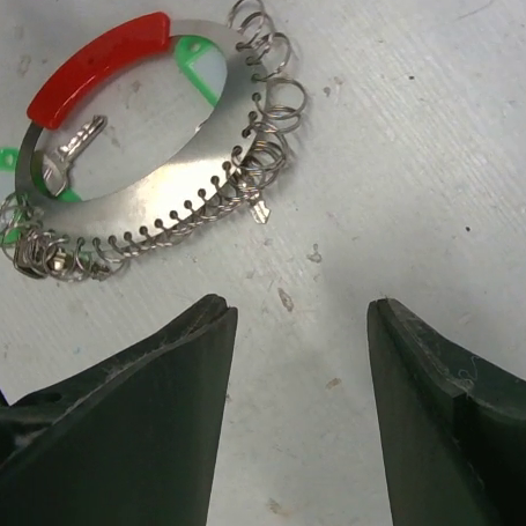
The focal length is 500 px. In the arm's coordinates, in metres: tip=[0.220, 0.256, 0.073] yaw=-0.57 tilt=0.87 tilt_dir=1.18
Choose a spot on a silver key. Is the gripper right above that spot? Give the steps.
Silver key: pixel (58, 158)
Going straight down, the gripper lands at: (335, 285)
Error right in the image: about -0.137 m
Error up in the image: about 0.060 m
Image right, in the arm's axes = (cos(yaw), sin(yaw)) = (cos(-0.57), sin(-0.57)) = (0.842, -0.540)
Image up, in the arm's axes = (-sin(yaw), cos(yaw)) = (0.540, 0.842)
Move = error right * image right + error up * image up = -0.137 * (0.842, -0.540) + 0.060 * (0.540, 0.842) = (-0.083, 0.124) m
Goal = tip + move = (0.220, 0.256) + (-0.083, 0.124) = (0.137, 0.380) m
Length of the move = sqrt((-0.083)^2 + 0.124^2) = 0.149 m
Lined up (within 0.02 m)? 0.149 >= 0.02, so no
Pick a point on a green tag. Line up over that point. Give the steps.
Green tag: pixel (0, 164)
Going straight down, the gripper lands at: (335, 285)
Error right in the image: about -0.171 m
Error up in the image: about 0.058 m
Image right, in the arm's axes = (cos(yaw), sin(yaw)) = (cos(-0.57), sin(-0.57)) = (0.842, -0.540)
Image up, in the arm's axes = (-sin(yaw), cos(yaw)) = (0.540, 0.842)
Move = error right * image right + error up * image up = -0.171 * (0.842, -0.540) + 0.058 * (0.540, 0.842) = (-0.113, 0.141) m
Goal = tip + move = (0.220, 0.256) + (-0.113, 0.141) = (0.107, 0.397) m
Length of the move = sqrt((-0.113)^2 + 0.141^2) = 0.181 m
Lined up already (within 0.02 m)? 0.181 >= 0.02, so no
